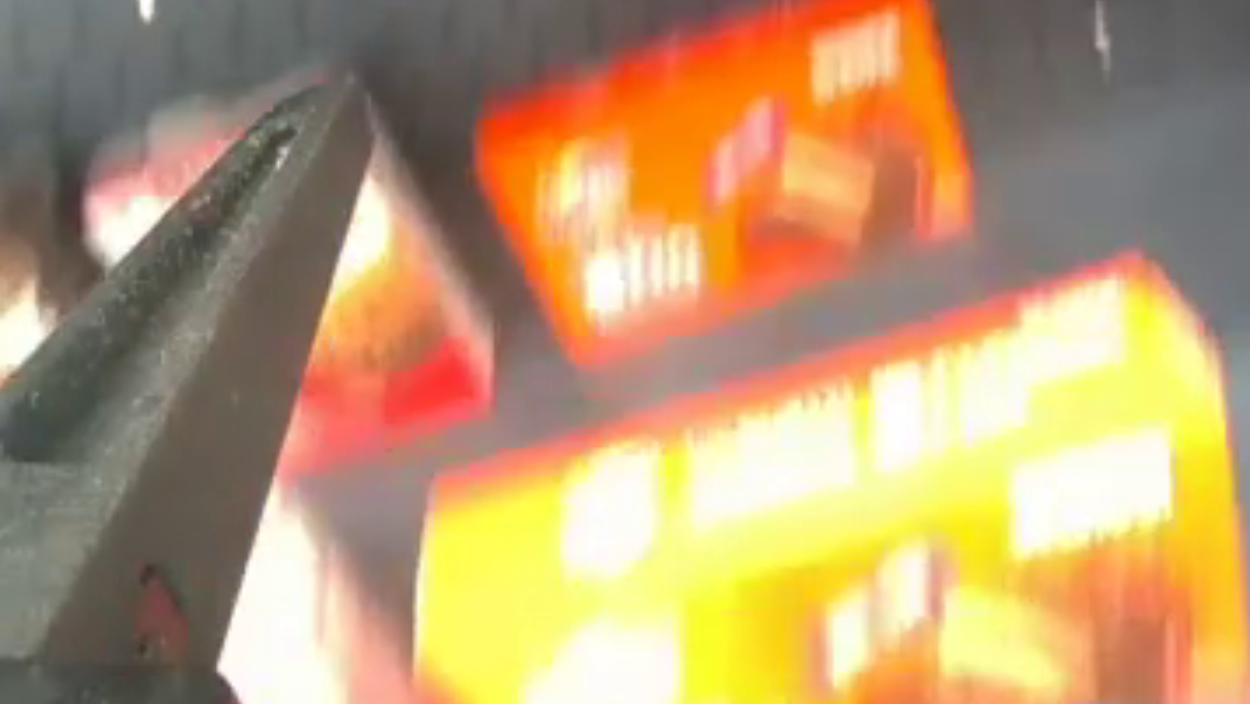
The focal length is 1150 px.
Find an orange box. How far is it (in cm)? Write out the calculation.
Pixel: (849, 551)
Edges: (429, 681), (1233, 477)
Apparent size = √((1233 − 429)² + (681 − 477)²) = 829 px
Real size ≈ 17.8 cm
Depth = focal length × real size ÷ apparent size = 1150 × 17.8 ÷ 829 = 24.7 cm
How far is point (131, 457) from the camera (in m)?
0.072
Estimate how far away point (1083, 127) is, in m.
0.491
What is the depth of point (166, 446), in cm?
7.5
